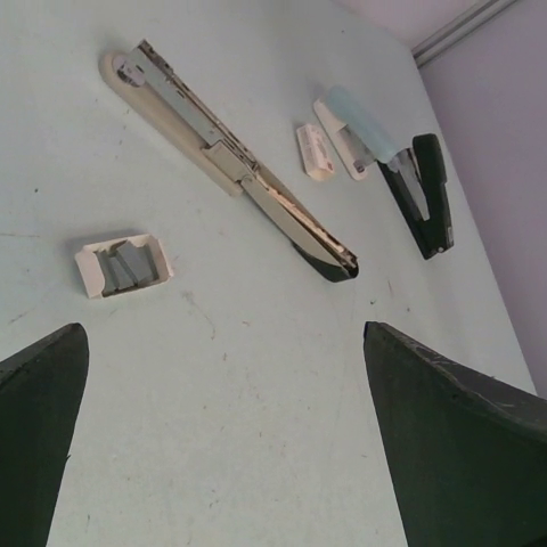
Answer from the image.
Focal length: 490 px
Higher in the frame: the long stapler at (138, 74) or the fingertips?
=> the long stapler at (138, 74)
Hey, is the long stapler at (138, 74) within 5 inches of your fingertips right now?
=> no
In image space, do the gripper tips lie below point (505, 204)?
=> yes
